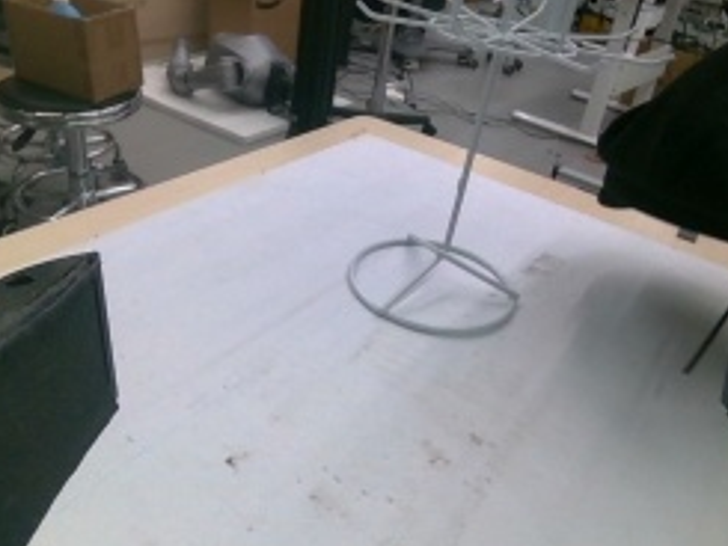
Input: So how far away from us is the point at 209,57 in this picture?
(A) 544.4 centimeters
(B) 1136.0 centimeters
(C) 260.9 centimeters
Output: (C) 260.9 centimeters
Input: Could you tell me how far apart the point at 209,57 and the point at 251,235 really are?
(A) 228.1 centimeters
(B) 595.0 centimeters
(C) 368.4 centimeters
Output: (A) 228.1 centimeters
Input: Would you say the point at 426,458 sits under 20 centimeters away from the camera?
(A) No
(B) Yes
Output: (A) No
